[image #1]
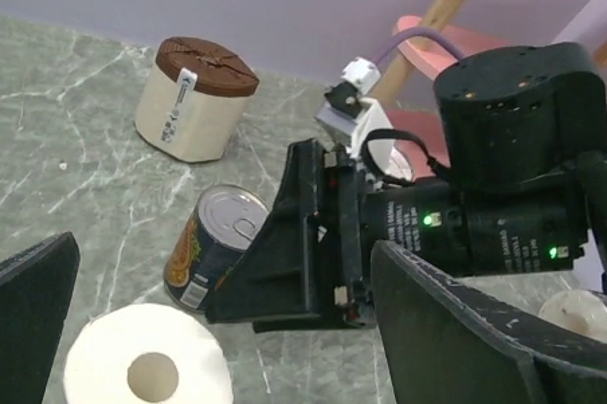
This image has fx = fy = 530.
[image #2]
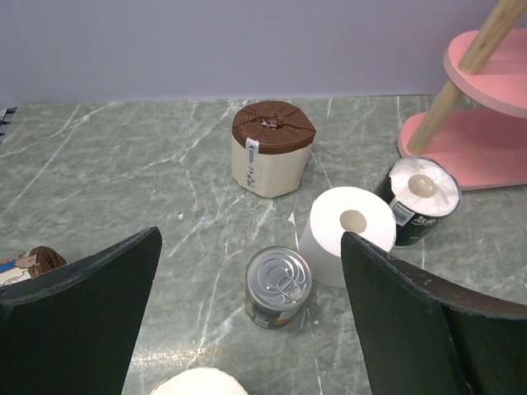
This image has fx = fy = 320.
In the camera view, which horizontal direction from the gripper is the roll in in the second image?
Right.
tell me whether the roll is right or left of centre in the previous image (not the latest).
Left.
